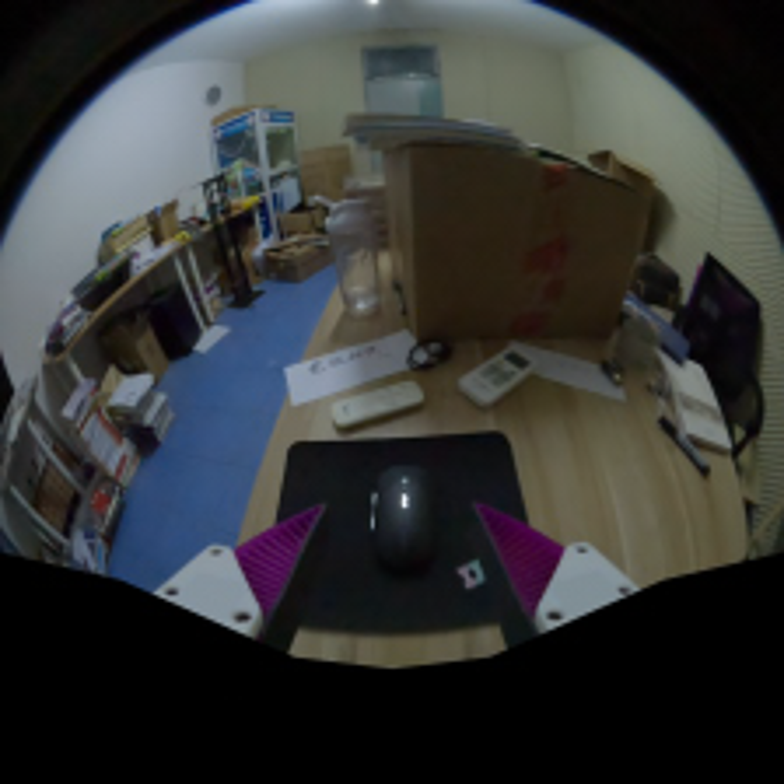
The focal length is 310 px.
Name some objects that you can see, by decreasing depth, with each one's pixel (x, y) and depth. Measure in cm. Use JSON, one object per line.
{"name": "large cardboard box", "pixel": [323, 169], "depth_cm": 233.4}
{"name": "large cardboard box", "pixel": [292, 260], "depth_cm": 224.8}
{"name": "white paper sheet", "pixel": [215, 334], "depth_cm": 192.5}
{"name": "white paper sheet", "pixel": [376, 358], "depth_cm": 46.9}
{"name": "clear plastic bottle", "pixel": [351, 229], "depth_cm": 43.7}
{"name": "white paper sheet", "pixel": [561, 369], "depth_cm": 42.9}
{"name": "white remote control", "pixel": [488, 383], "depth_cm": 39.2}
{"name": "white remote control", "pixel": [400, 397], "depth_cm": 39.0}
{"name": "large cardboard box", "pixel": [484, 243], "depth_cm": 36.4}
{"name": "black computer mouse", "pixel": [404, 537], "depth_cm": 23.6}
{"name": "black mouse pad", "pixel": [334, 586], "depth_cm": 23.5}

